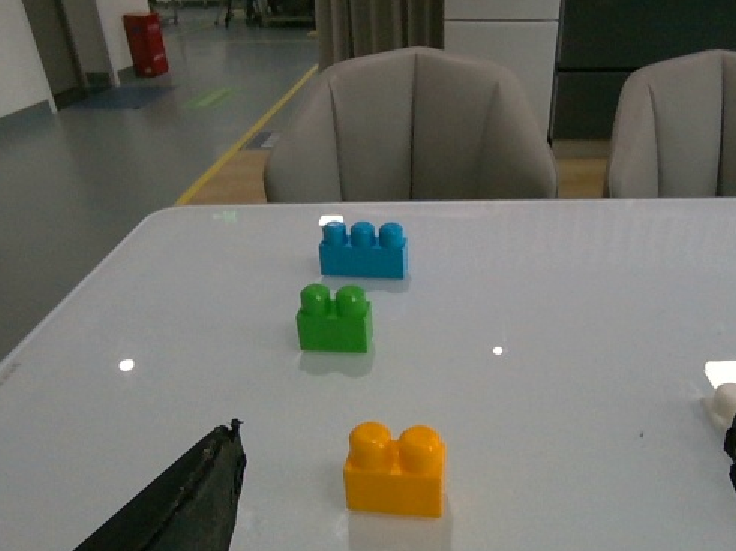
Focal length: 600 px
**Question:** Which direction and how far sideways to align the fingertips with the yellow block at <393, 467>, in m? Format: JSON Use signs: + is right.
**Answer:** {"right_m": -0.022}

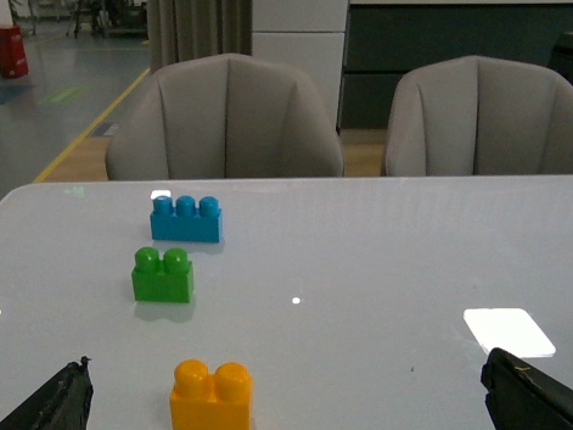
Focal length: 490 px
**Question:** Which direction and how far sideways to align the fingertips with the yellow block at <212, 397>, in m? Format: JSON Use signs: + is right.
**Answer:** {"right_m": -0.022}

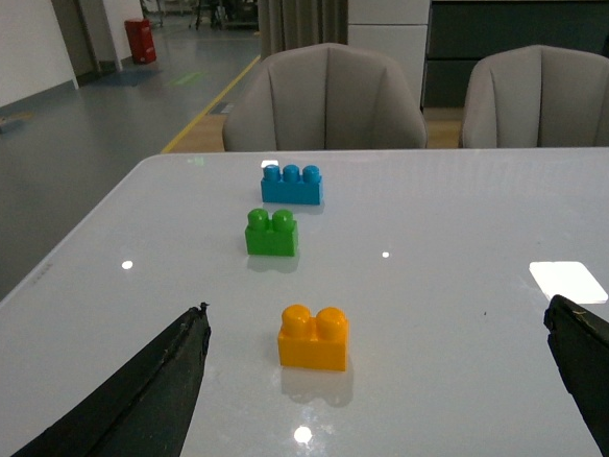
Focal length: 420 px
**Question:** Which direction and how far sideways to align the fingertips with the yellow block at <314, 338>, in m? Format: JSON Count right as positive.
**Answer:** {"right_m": -0.021}

